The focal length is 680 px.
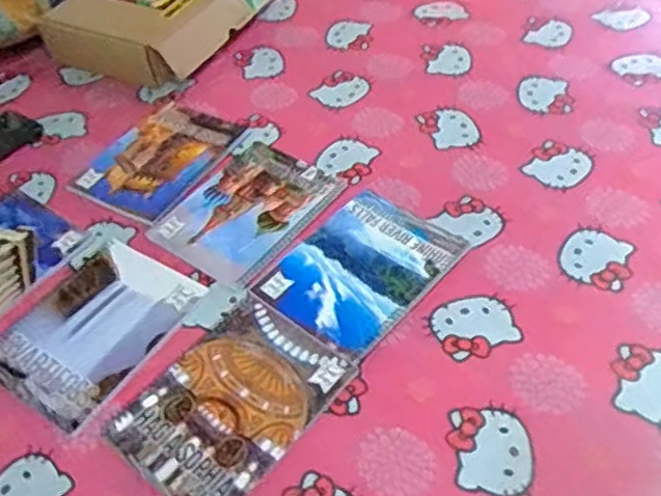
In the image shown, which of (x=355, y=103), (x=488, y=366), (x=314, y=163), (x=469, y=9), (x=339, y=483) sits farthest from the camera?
(x=469, y=9)

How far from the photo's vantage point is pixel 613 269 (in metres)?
0.719

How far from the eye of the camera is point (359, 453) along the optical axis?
23.65 inches

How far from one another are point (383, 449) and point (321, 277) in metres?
0.204

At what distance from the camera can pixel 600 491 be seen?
568 mm

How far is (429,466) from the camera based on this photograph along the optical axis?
59.1cm

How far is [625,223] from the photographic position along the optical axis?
0.760 metres

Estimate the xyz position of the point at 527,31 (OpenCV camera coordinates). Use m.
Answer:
(0.298, -0.327, 1.032)

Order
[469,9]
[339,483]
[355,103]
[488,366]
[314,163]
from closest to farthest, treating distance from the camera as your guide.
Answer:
[339,483] → [488,366] → [314,163] → [355,103] → [469,9]

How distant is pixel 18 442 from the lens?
0.631 metres

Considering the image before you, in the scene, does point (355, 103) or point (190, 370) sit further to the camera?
point (355, 103)

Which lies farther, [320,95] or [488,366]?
[320,95]

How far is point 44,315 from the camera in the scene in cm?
72.3

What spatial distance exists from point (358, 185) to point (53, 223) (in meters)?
0.368

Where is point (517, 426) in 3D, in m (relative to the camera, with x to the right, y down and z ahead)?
(0.167, 0.160, 0.612)

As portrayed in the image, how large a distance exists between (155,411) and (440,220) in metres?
0.371

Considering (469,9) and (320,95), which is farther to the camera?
(469,9)

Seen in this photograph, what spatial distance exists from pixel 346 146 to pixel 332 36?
265 mm

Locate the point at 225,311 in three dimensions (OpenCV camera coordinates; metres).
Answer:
(-0.109, 0.066, 0.712)

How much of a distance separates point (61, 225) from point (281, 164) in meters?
0.273

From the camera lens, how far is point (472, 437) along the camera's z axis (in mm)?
606

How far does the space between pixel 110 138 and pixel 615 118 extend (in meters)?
0.666

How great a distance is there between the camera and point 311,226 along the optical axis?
0.781 meters
